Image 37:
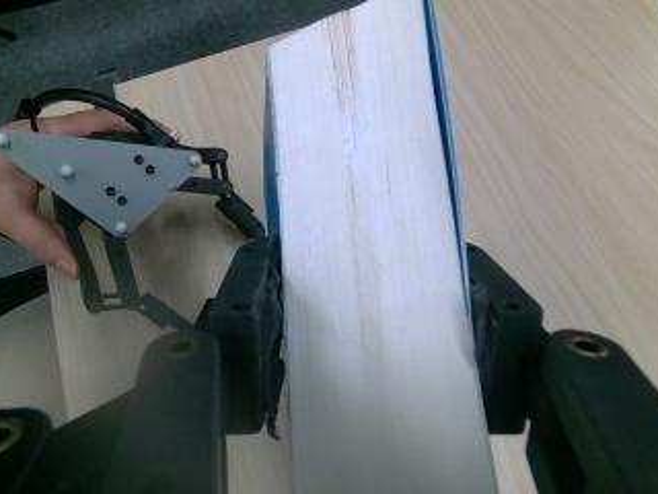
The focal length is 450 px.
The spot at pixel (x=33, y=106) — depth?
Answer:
0.259 m
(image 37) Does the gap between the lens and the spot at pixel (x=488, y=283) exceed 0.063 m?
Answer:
yes
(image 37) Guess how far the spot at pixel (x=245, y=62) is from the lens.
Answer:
0.407 m
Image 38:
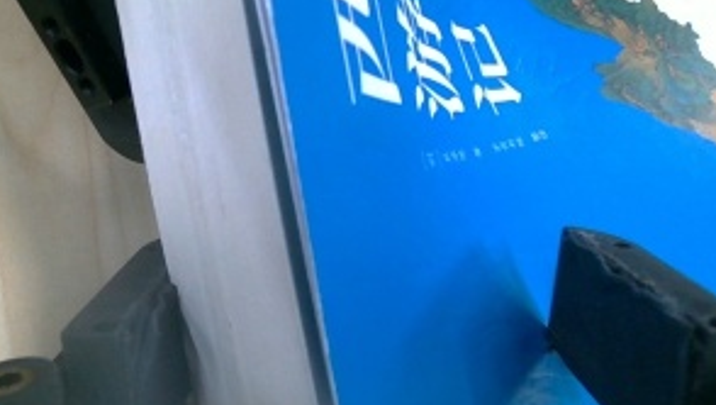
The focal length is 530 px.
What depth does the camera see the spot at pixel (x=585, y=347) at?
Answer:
0.088 m
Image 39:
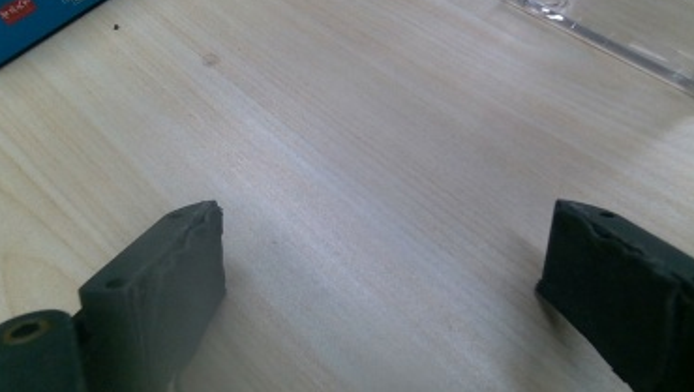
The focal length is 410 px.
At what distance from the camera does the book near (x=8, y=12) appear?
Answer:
0.133 m
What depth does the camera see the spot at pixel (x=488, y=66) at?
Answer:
0.138 m
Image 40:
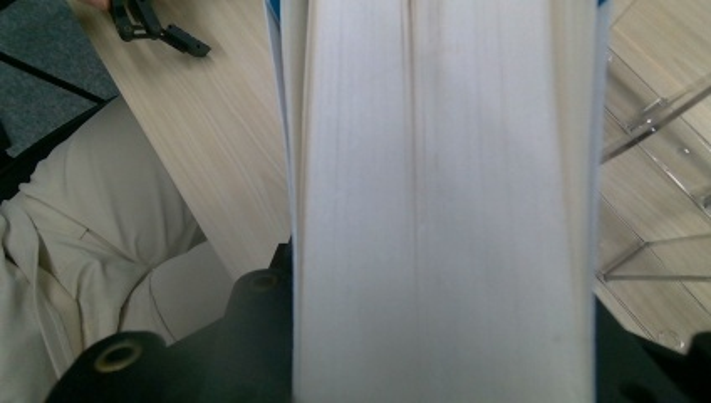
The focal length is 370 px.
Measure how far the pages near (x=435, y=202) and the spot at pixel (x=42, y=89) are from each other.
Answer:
1.530 m
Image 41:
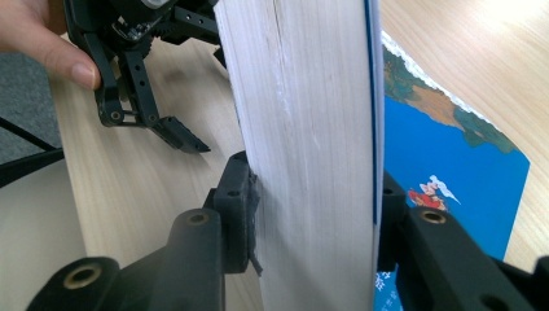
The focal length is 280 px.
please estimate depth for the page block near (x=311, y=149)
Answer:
0.077 m
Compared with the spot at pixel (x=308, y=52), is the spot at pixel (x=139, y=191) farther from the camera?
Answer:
yes
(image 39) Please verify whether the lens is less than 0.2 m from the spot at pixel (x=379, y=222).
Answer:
yes
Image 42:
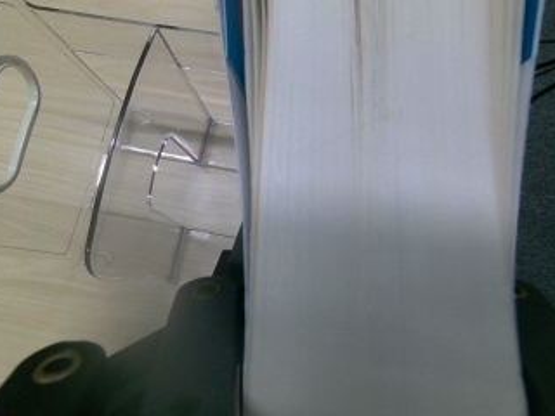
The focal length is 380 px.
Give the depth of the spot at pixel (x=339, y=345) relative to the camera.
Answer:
0.062 m
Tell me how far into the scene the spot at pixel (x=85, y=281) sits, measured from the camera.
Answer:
0.315 m
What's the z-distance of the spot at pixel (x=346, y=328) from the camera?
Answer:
0.063 m
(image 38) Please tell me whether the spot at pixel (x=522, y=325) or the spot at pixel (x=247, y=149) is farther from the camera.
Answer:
the spot at pixel (x=522, y=325)
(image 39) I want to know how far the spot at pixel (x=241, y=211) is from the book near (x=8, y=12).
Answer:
0.105 m
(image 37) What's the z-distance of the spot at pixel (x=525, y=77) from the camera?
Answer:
0.394 m
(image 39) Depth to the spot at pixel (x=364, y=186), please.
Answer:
0.116 m
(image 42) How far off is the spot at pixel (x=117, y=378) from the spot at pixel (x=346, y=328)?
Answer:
0.041 m
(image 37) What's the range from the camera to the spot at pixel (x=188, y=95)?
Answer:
0.395 m
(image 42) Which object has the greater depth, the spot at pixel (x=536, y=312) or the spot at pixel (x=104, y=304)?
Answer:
the spot at pixel (x=104, y=304)
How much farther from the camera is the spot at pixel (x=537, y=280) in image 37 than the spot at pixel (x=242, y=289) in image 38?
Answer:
0.261 m
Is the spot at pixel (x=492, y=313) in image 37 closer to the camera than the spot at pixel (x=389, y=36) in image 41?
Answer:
yes
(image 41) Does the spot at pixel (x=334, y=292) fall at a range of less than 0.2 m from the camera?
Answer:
yes
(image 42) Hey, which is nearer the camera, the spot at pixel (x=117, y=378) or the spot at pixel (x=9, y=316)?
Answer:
the spot at pixel (x=117, y=378)
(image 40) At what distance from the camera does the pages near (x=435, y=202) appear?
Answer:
0.062 m
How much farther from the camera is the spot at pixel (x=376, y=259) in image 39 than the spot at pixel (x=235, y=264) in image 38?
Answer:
0.040 m
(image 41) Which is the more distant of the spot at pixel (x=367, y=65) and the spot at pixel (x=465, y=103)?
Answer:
the spot at pixel (x=465, y=103)
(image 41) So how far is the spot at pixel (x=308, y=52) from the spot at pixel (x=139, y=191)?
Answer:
0.190 m
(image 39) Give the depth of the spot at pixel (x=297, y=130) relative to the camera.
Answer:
0.126 m
